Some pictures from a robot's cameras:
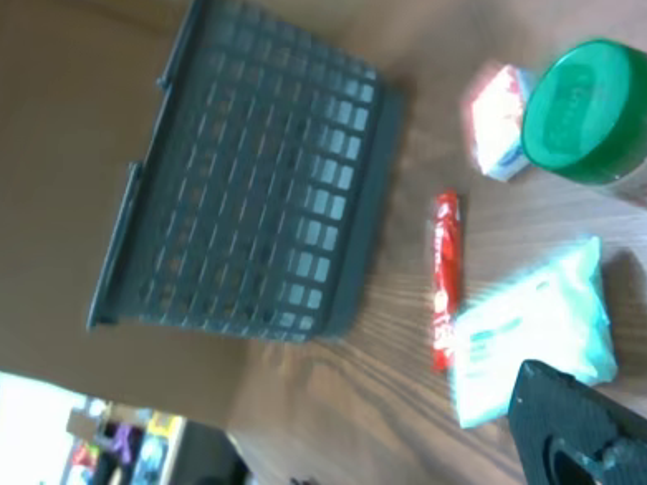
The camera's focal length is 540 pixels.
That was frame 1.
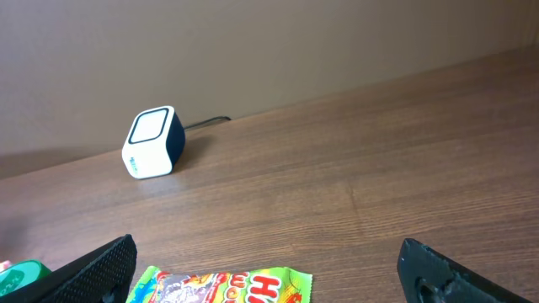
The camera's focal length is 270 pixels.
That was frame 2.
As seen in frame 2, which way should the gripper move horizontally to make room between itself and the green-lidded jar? right
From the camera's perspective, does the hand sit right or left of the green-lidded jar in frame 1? left
